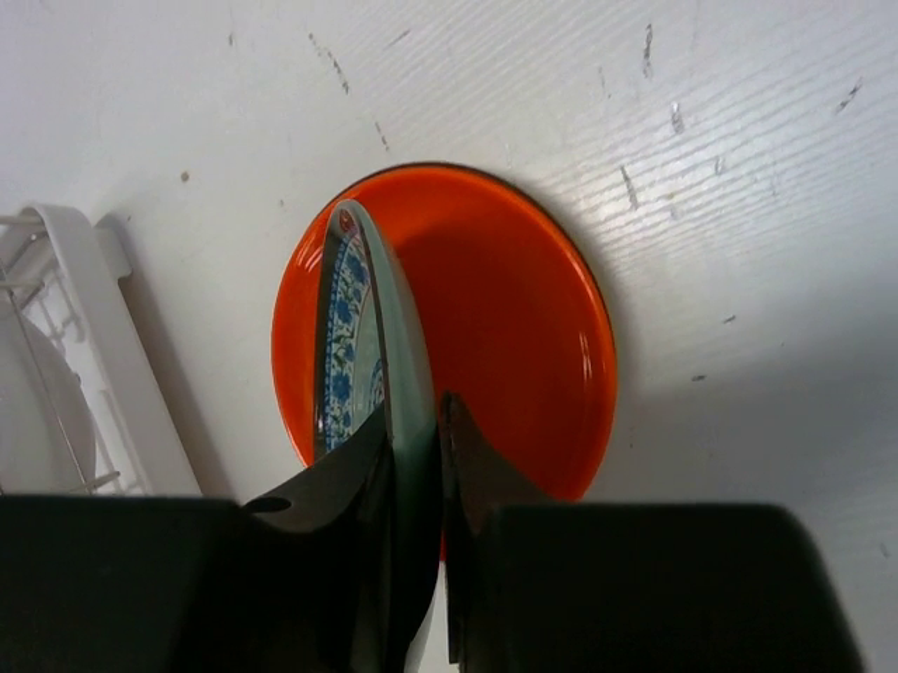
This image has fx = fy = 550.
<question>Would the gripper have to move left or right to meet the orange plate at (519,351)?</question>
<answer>Right</answer>
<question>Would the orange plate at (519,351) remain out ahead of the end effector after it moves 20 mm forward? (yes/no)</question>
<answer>Yes</answer>
